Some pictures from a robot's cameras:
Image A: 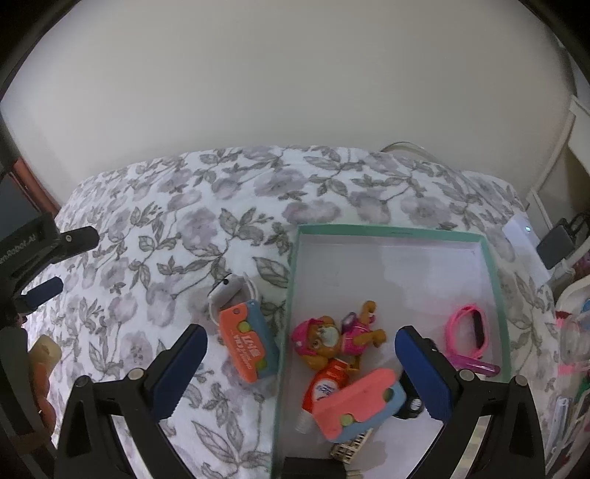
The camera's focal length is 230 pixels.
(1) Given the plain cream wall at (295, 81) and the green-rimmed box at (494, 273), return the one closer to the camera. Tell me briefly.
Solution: That would be the green-rimmed box.
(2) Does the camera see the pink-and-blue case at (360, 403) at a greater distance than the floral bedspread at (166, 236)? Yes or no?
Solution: no
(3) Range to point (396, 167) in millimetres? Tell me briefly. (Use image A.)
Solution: Somewhere near 321 mm.
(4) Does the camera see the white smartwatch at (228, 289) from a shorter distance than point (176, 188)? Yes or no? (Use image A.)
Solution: yes
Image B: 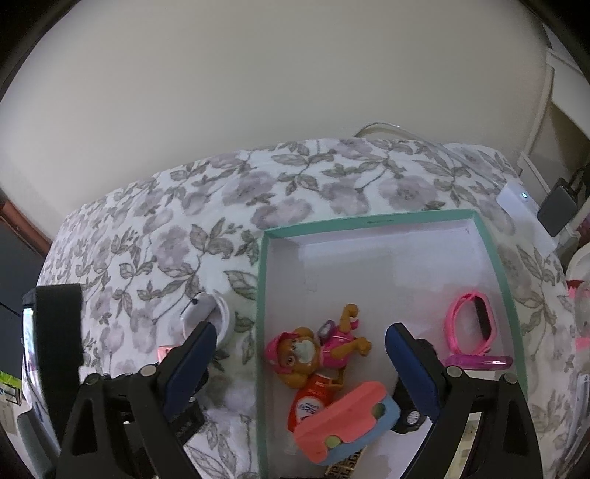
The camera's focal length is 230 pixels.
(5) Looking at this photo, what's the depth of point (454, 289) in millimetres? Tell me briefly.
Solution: 181 mm from the camera.
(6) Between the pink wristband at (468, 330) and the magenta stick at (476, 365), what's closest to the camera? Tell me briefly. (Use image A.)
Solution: The closer one is the magenta stick.
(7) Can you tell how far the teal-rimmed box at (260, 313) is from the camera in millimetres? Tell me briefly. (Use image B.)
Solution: The teal-rimmed box at (260, 313) sits about 182 mm away.
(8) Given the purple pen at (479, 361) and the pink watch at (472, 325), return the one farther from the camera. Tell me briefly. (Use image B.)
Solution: The pink watch is farther.
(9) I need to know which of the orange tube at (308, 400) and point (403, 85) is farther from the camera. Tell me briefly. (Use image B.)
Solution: The more distant is point (403, 85).
